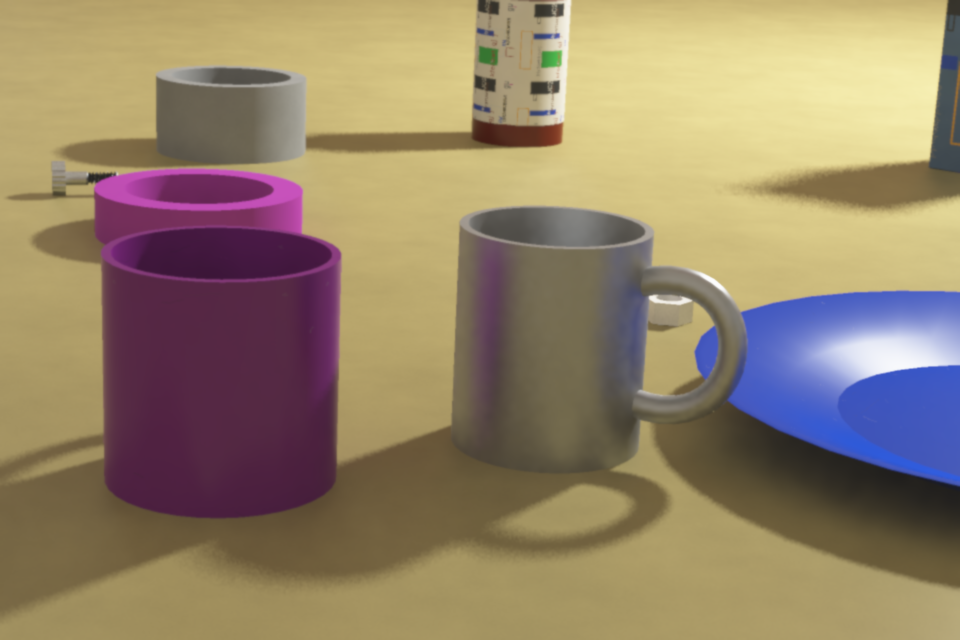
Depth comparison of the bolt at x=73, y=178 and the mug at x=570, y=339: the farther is the bolt.
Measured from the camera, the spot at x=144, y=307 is 21.0 inches away.
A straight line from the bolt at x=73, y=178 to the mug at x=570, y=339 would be 19.0 inches long.
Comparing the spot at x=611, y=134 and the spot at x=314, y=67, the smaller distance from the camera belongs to the spot at x=611, y=134.
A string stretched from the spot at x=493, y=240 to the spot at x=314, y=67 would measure 38.7 inches.
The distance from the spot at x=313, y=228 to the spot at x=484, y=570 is 17.6 inches.
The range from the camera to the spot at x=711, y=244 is 37.1 inches.
